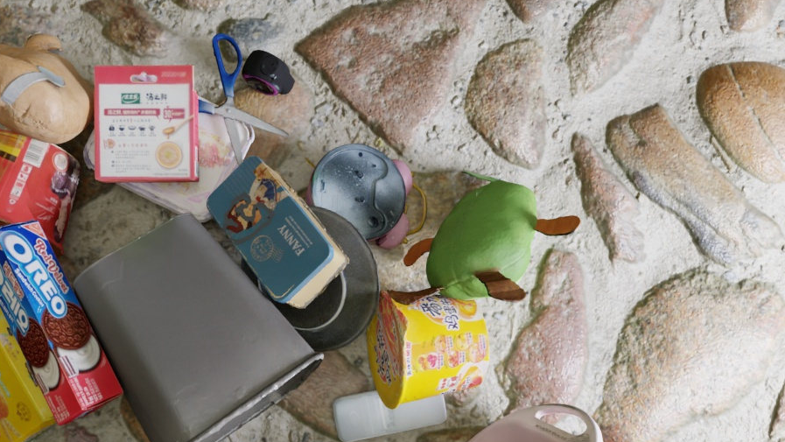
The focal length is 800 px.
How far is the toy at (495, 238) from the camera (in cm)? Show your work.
Opposite edges: (501, 180), (406, 304)
Actual size ~ 17.9 cm
Size in the image = sqrt((501 - 406)**2 + (304 - 180)**2) = 156 px
Depth = focal length * actual size / size in the image = 800 * 17.9 / 156 = 91.8 cm
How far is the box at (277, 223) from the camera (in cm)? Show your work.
Opposite edges: (231, 173), (321, 293)
Actual size ~ 16.5 cm
Size in the image = sqrt((321 - 231)**2 + (293 - 173)**2) = 150 px
Depth = focal length * actual size / size in the image = 800 * 16.5 / 150 = 88.0 cm
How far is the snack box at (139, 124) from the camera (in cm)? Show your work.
Opposite edges: (146, 65), (146, 182)
Actual size ~ 13.2 cm
Size in the image = 182 - 65 = 117 px
Depth = focal length * actual size / size in the image = 800 * 13.2 / 117 = 90.3 cm
